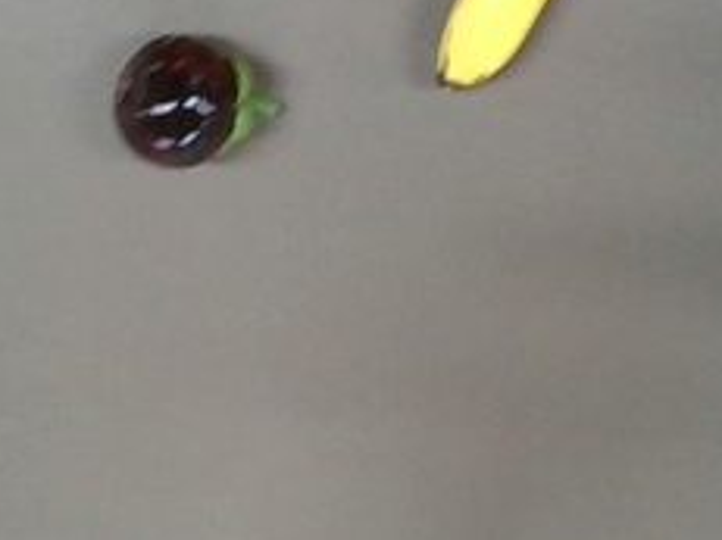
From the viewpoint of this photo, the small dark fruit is 54.4 cm away.
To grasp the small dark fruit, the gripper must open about 6.5 cm.
